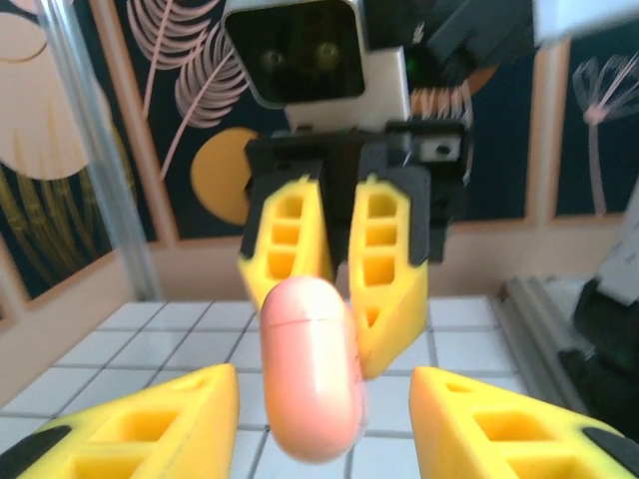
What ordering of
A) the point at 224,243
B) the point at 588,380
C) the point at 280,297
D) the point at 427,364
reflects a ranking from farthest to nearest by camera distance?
the point at 224,243, the point at 427,364, the point at 588,380, the point at 280,297

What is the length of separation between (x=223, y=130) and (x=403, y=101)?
0.606 m

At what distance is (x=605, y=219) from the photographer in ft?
2.127

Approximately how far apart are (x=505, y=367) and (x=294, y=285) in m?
0.503

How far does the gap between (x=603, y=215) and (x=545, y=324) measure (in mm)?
225

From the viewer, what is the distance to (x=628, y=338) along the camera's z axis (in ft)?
1.135

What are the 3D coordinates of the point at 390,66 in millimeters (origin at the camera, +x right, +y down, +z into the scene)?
(26, -63, 142)

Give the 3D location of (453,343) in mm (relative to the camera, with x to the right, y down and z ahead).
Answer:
(195, 146, 564)

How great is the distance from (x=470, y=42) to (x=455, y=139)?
0.080 meters

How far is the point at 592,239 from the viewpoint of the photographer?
2.182ft

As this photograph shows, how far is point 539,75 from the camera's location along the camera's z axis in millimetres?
587

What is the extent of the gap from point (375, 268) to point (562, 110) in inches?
24.52

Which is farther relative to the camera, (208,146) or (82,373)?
(208,146)

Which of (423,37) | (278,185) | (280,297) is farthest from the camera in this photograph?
(423,37)

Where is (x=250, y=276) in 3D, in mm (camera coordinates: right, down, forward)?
(-23, 12, 134)

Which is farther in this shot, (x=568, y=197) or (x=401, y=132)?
(x=568, y=197)

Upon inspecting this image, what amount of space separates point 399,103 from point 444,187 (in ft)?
0.132

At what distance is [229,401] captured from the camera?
0.084 meters

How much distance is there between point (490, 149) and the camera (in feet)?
2.099

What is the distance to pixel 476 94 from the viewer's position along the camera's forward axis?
0.611 metres

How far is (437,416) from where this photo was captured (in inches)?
2.87

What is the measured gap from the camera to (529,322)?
58.9 cm

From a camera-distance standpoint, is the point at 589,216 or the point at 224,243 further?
the point at 224,243
